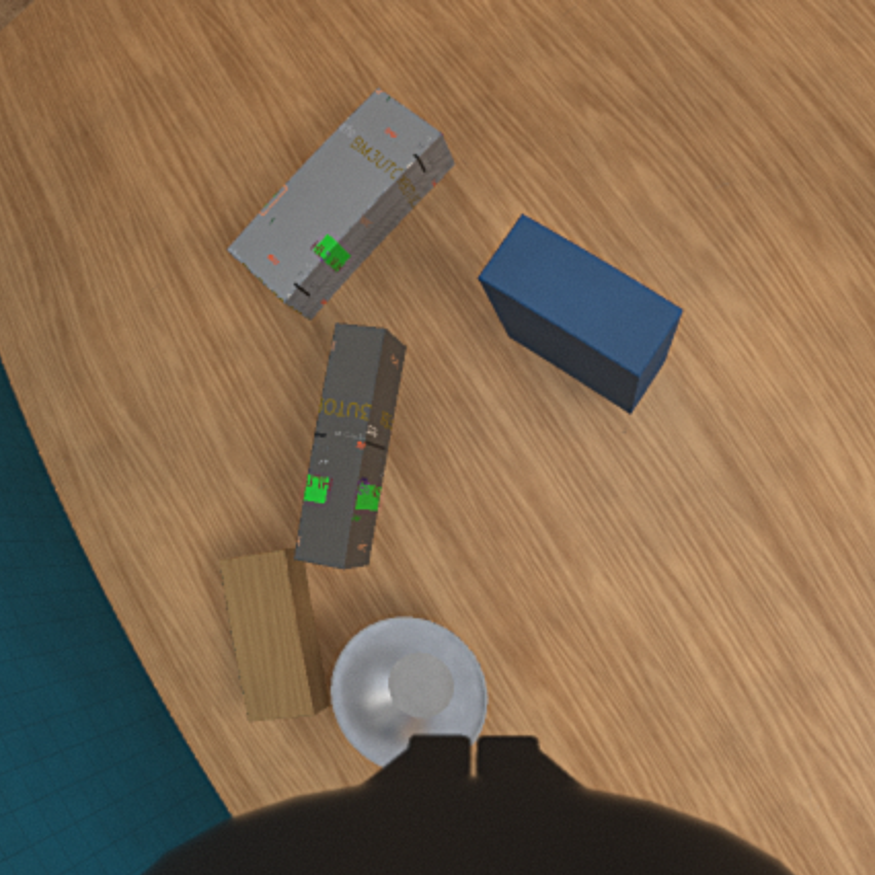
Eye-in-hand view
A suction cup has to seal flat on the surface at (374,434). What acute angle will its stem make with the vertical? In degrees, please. 89
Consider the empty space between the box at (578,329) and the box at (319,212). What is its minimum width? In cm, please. 9.7
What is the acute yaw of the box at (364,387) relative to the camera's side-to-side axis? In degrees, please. 80
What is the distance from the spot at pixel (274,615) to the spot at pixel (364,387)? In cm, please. 14.3
